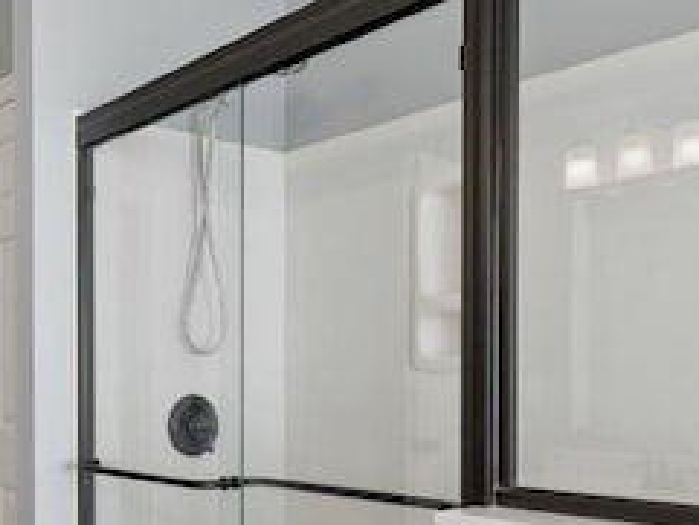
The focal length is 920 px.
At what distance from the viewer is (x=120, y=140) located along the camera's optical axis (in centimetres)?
235

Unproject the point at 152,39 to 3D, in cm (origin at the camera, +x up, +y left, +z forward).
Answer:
(65, 59, 271)

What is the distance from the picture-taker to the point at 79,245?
7.87ft

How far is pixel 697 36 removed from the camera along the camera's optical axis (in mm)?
1683

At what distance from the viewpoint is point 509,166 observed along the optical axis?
5.00 ft

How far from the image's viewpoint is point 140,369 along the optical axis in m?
2.32

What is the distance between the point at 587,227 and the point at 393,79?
607 millimetres

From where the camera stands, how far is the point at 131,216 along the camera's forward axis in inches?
92.4

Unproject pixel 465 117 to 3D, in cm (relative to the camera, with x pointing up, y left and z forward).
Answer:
(22, -17, 157)

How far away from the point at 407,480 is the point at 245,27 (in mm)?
1573

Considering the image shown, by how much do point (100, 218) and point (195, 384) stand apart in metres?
0.53

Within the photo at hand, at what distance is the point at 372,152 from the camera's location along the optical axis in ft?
7.33

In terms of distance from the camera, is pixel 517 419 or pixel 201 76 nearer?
pixel 517 419

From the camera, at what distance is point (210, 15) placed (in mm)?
2897

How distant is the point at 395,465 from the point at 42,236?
3.52 feet

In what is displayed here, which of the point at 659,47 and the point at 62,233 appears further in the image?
the point at 62,233

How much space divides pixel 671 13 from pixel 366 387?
100cm

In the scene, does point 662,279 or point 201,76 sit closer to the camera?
point 662,279

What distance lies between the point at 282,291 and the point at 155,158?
0.47 meters

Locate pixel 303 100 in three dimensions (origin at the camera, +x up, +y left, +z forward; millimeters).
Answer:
(368, 119, 2182)

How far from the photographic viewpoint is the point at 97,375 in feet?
7.77
